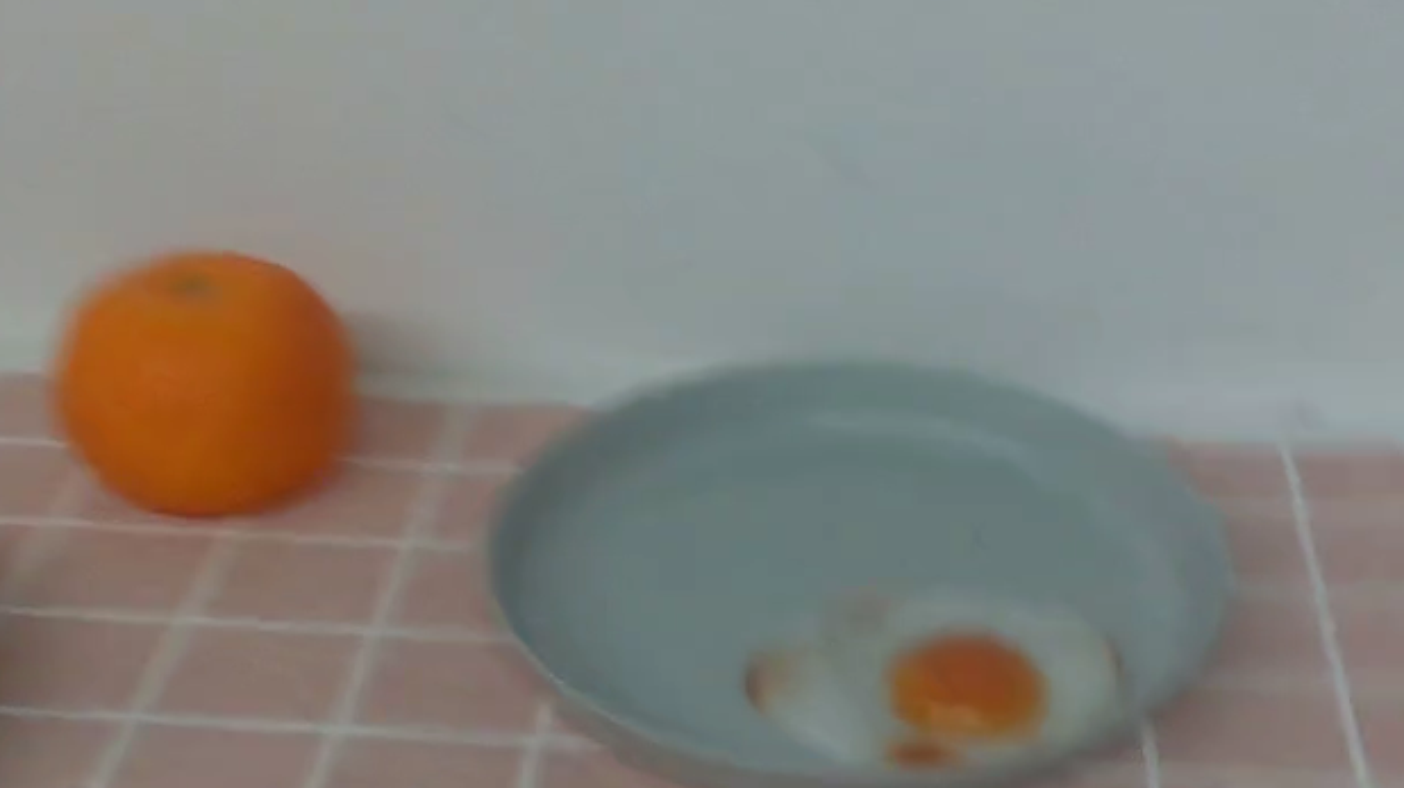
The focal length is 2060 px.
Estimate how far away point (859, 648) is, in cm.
49.8
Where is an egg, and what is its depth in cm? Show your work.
Pixel: (941, 680)
Edge pixels: (746, 680), (1121, 680)
Apparent size = 1121 − 746 = 375 px
Physical size ≈ 8.9 cm
Depth = focal length × physical size ÷ apparent size = 2060 × 8.9 ÷ 375 = 48.9 cm
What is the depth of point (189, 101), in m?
0.580
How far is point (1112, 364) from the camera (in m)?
0.605
